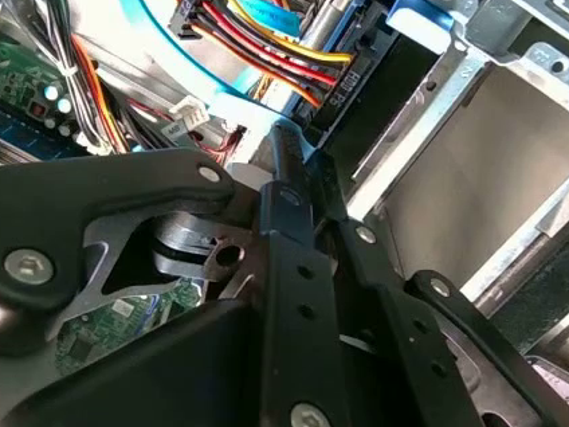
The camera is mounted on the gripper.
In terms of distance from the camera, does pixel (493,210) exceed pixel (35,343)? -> Yes.
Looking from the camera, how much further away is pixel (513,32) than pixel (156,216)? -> 3.4 cm.
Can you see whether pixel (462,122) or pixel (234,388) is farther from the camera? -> Pixel (462,122).
